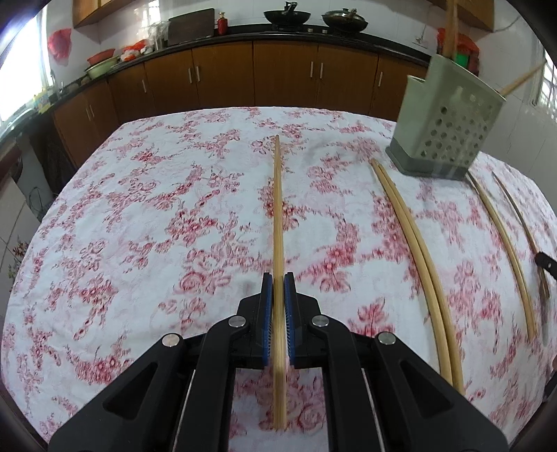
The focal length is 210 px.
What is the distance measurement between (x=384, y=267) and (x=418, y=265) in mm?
31

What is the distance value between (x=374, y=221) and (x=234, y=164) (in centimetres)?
14.2

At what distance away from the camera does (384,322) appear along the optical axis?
11.3cm

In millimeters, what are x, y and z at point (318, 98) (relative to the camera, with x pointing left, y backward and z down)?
(-257, -1177, -808)

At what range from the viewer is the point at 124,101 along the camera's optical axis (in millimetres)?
1108

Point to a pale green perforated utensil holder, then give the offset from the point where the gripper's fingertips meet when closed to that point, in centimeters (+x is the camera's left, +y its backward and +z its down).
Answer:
[446,122], offset (-17.4, -2.0, -14.2)

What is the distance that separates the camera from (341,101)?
1.18 meters

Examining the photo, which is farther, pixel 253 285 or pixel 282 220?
pixel 282 220

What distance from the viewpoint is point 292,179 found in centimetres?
19.4

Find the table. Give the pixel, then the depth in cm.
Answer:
[139,209], 16.9 cm

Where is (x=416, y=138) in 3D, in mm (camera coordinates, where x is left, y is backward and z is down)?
(-145, -177, -92)

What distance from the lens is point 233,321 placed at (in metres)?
0.08

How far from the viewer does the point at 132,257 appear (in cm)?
13.8

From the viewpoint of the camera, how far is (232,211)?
168 mm

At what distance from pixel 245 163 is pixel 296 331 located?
175mm

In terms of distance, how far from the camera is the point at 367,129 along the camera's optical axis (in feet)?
0.90

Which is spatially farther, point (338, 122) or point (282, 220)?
point (338, 122)

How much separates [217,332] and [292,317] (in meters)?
0.03

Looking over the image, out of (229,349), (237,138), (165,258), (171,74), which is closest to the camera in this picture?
(229,349)
